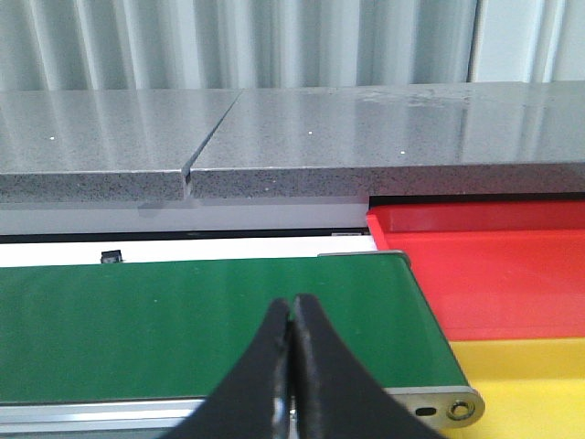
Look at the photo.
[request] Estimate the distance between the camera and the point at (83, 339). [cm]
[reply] 29.8
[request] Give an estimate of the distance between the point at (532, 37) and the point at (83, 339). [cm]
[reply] 107.8
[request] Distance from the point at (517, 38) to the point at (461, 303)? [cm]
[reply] 82.1
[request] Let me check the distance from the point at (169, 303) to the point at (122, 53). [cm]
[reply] 90.2
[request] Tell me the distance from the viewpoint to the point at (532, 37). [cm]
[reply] 100.3
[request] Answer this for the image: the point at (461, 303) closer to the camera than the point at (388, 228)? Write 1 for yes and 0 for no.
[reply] 1
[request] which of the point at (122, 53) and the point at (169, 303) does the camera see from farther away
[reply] point at (122, 53)
